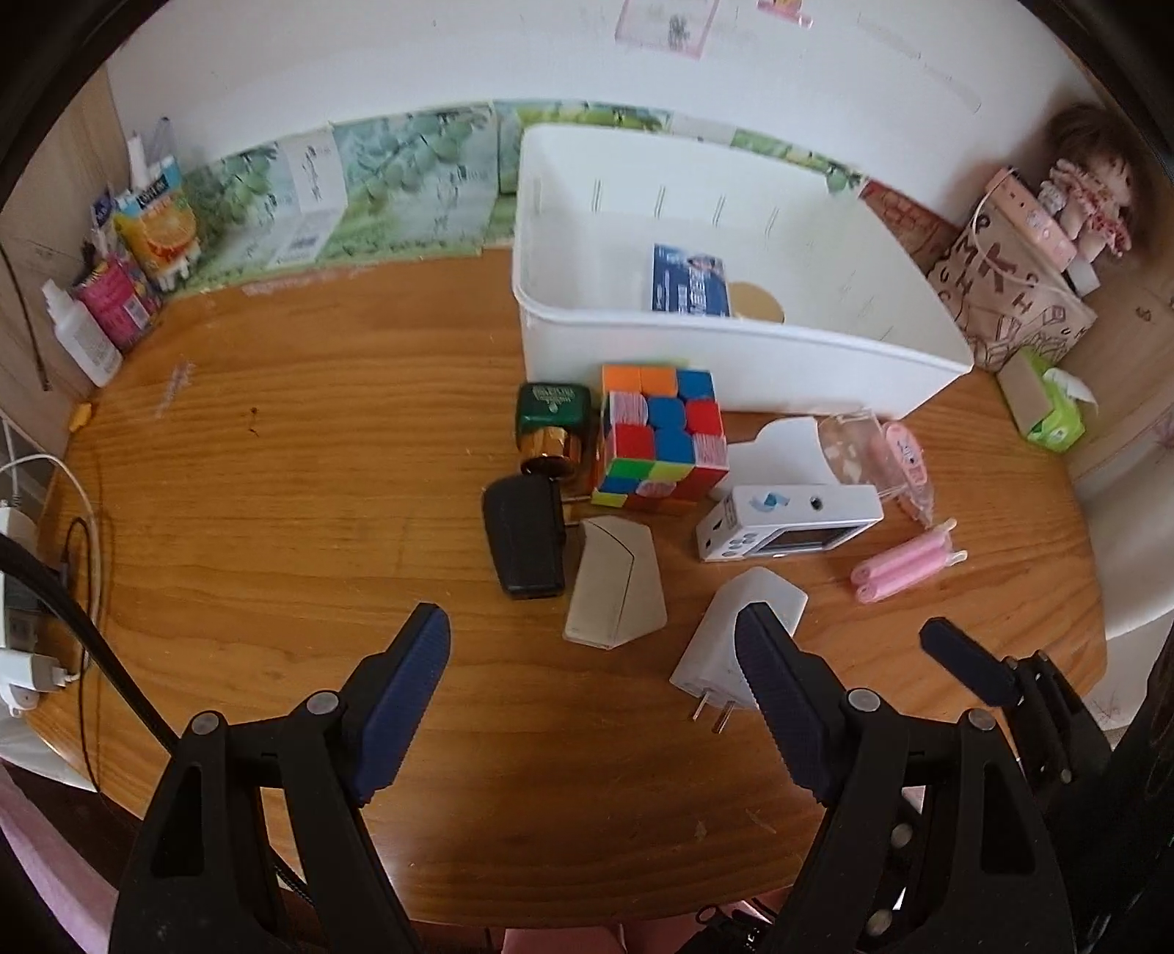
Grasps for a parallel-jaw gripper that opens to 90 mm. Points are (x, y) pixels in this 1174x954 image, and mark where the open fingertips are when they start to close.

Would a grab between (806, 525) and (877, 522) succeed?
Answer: No

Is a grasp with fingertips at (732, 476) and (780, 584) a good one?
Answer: Yes

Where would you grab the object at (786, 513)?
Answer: [[789, 473], [791, 587]]

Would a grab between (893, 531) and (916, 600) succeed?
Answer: Yes

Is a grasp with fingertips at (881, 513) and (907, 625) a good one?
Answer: Yes

